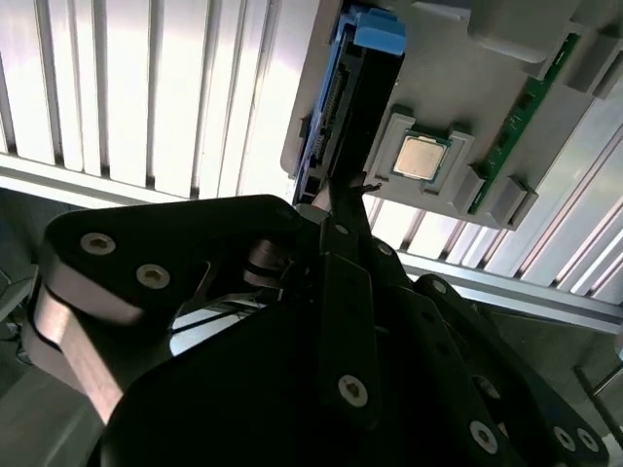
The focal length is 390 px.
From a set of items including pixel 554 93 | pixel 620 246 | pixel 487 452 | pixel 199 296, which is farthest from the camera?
pixel 620 246

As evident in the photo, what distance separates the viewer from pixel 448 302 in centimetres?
11.3

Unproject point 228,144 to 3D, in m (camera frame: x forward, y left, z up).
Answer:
(0.316, 0.067, 0.071)

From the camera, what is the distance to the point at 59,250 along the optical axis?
70 millimetres

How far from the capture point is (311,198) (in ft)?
0.537

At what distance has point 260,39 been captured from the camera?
0.271 meters

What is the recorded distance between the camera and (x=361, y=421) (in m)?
0.060

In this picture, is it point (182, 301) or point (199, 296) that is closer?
point (182, 301)

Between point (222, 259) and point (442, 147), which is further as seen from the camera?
point (442, 147)

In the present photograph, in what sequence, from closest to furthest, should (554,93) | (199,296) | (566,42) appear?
(199,296), (566,42), (554,93)

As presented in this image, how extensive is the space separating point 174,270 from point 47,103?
0.310 meters

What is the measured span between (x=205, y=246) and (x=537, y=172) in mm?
304

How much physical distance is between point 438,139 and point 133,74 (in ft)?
0.768

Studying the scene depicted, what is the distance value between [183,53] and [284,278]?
0.781 ft

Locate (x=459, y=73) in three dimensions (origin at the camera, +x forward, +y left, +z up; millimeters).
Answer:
(269, -105, 111)

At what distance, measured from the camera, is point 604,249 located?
1.151 feet

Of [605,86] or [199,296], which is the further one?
[605,86]

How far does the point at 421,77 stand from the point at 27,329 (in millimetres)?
269

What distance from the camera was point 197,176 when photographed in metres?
0.337

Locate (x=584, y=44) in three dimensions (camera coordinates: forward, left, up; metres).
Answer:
(0.254, -0.183, 0.125)

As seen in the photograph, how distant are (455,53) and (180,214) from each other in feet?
0.803

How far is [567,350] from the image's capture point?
4.698 feet

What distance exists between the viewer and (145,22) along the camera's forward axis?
269mm
